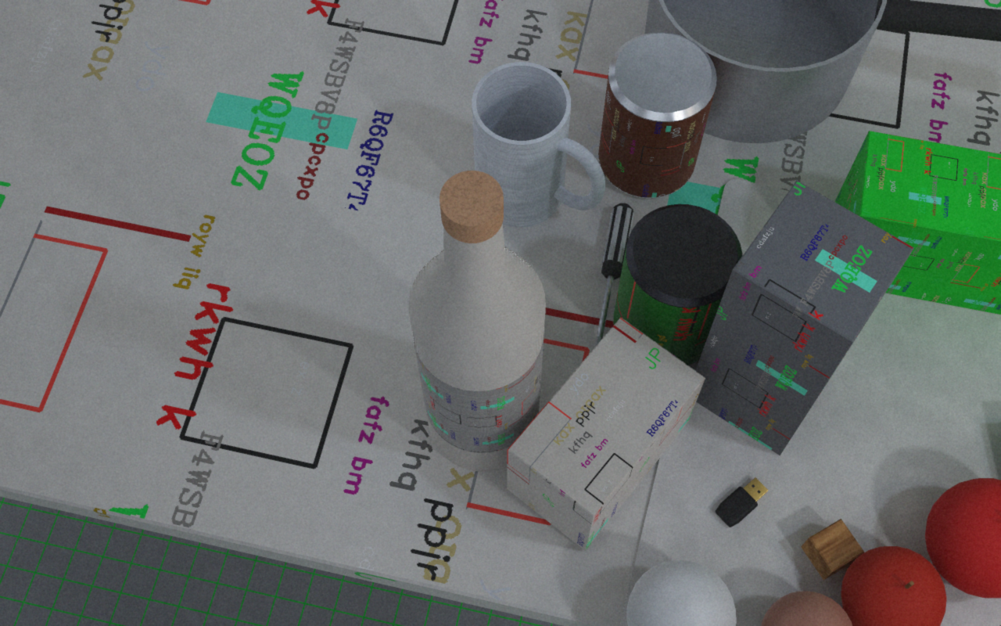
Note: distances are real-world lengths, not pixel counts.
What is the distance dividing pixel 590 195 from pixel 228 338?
0.276 m

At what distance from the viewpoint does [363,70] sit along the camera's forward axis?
0.967 m

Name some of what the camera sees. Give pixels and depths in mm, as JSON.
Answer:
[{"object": "box", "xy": [602, 432], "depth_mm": 746}, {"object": "screwdriver", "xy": [614, 255], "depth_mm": 878}]

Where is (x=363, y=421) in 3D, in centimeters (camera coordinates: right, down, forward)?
(-9.5, 7.5, 84.2)

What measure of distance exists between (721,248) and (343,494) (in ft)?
0.980

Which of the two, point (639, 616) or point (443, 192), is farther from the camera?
point (639, 616)

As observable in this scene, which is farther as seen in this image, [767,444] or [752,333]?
[767,444]

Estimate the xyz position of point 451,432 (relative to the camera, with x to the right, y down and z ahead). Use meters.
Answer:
(-0.031, 0.075, 0.768)

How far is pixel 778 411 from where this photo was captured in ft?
2.541

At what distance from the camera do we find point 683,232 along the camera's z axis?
77.6 centimetres

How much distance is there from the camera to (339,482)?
32.43 inches

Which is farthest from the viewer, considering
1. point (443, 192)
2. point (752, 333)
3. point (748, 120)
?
point (748, 120)

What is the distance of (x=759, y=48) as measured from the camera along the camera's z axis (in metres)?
0.968

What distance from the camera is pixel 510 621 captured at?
1680 mm

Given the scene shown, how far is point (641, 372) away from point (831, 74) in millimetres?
277

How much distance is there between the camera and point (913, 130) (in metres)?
0.940

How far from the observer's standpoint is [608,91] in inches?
33.04

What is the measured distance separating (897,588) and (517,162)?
1.189ft
